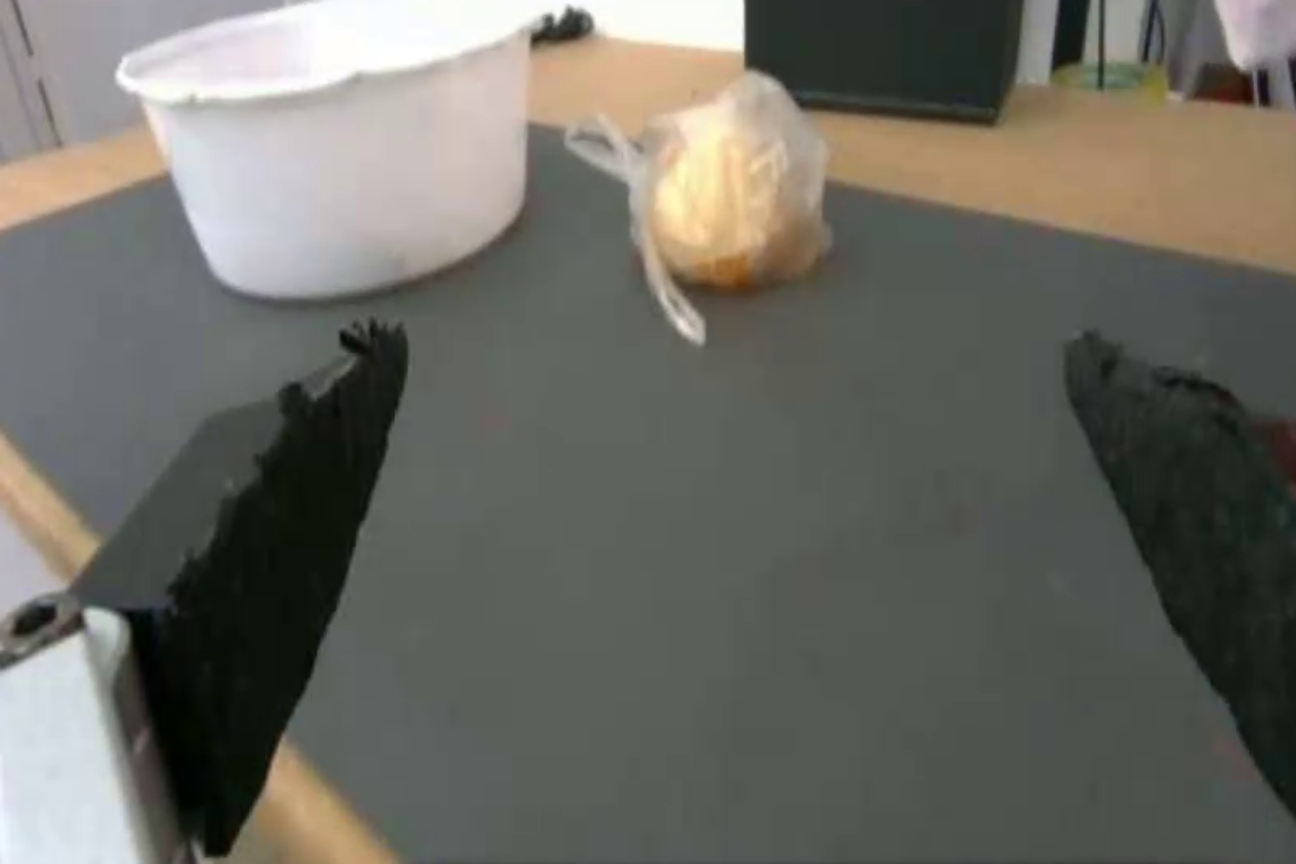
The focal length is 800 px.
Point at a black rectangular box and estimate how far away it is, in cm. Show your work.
Position in the image: (874, 18)
Edge pixels: (745, 21), (1020, 26)
Apparent size = √((1020 − 745)² + (26 − 21)²) = 275 px
Physical size ≈ 20.8 cm
Depth = focal length × physical size / apparent size = 800 × 20.8 / 275 = 60.5 cm
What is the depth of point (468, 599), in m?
0.280
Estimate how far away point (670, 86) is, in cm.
74.6
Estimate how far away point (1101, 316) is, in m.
0.392
